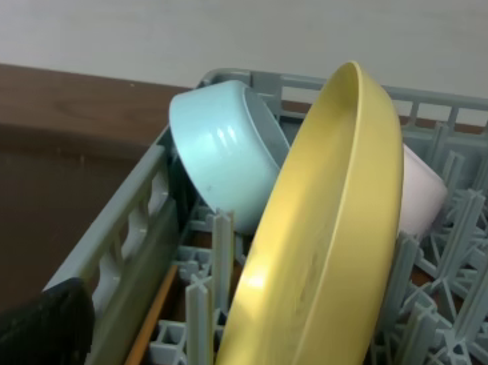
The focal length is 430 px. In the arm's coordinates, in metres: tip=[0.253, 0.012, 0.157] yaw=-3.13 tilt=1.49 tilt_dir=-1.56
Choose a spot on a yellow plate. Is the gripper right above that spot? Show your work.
Yellow plate: pixel (351, 232)
Spot straight below the gripper: (298, 337)
Error right in the picture ≈ 0.012 m
Error up in the picture ≈ 0.020 m
Picture right, in the arm's axes = (cos(yaw), sin(yaw)) = (cos(-3.13), sin(-3.13)) = (-1.000, -0.012)
Picture up, in the arm's axes = (-sin(yaw), cos(yaw)) = (0.012, -1.000)
Move = error right × picture right + error up × picture up = 0.012 × (-1.000, -0.012) + 0.020 × (0.012, -1.000) = (-0.012, -0.020) m
Target = tip + move = (0.253, 0.012) + (-0.012, -0.020) = (0.241, -0.008) m
Distance to move = √((-0.012)² + (-0.020)²) = 0.023 m
Lined up (within 0.02 m)? 0.023 ≥ 0.02, so no
